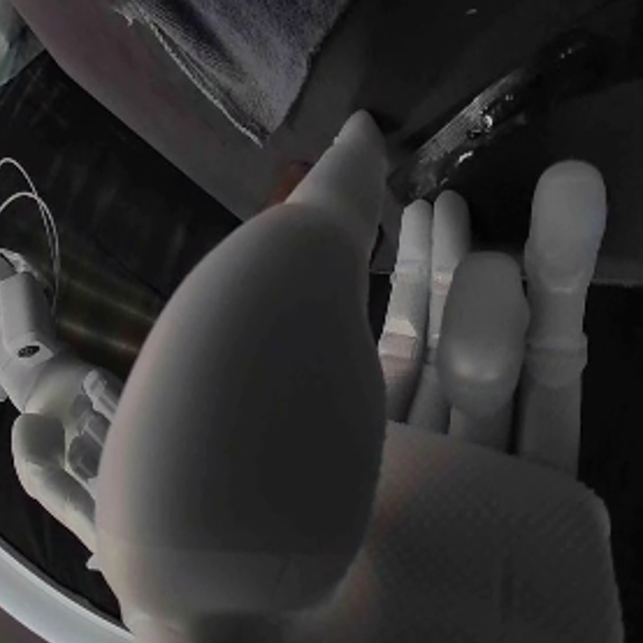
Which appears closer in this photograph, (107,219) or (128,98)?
(128,98)

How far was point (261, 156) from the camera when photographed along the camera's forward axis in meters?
0.251

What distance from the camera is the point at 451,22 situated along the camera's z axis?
0.227 ft

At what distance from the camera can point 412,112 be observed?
0.368 feet

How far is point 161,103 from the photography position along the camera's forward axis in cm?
27.8

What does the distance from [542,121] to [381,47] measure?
59 mm

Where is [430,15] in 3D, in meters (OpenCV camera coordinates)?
(0.032, -0.071, 0.071)

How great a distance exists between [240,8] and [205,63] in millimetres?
42

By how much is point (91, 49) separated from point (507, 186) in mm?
414

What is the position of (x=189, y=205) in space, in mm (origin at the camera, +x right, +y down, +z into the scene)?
(-437, -295, 964)

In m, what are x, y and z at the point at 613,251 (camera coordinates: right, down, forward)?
(0.120, -0.019, 0.095)

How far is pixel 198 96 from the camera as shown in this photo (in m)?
0.214

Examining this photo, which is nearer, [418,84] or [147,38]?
[418,84]

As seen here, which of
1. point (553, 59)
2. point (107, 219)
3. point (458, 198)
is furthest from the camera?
point (107, 219)

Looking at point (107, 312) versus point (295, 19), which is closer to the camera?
point (295, 19)

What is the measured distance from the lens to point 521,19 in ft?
0.182

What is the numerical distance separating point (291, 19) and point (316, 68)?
26 millimetres

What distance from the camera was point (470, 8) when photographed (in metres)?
0.062

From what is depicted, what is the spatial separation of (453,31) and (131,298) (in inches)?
46.53

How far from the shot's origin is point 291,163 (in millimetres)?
223

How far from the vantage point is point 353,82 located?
11.7cm

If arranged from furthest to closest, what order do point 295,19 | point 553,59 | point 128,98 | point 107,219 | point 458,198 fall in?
point 107,219, point 128,98, point 458,198, point 295,19, point 553,59

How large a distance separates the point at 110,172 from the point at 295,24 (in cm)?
108.8
